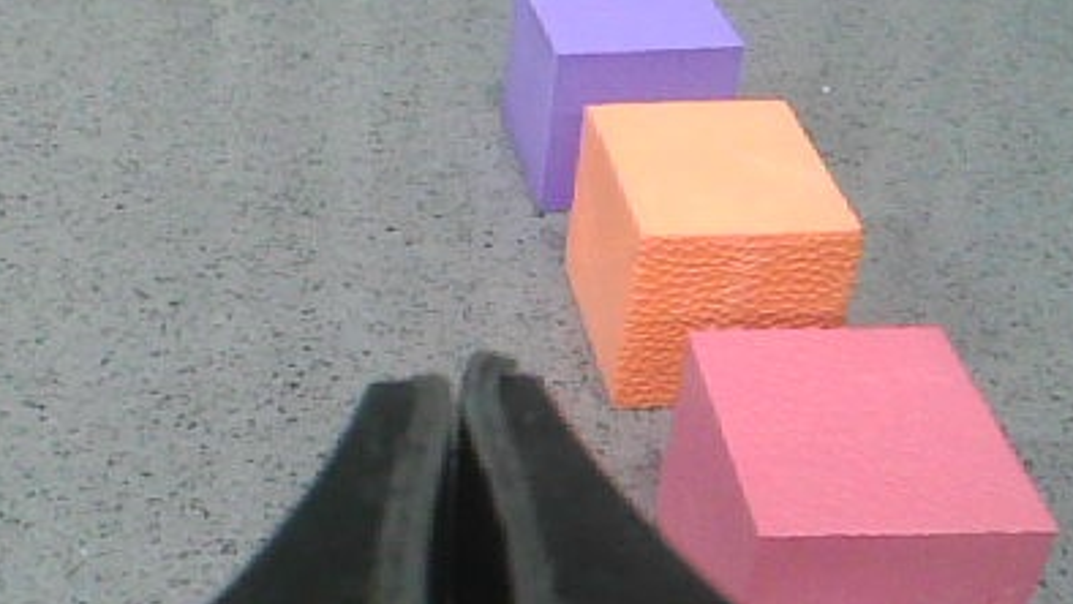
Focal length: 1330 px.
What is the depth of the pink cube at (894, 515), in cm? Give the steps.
Physical size: about 8.4 cm
Edges: (666, 462), (1048, 551)
Size in pixels = sqrt((1048 - 666)^2 + (551 - 462)^2) = 392 px
Depth = focal length * physical size / size in pixels = 1330 * 8.4 / 392 = 28.5 cm
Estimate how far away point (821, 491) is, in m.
0.263
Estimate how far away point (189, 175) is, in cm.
44.5
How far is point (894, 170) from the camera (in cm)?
46.6
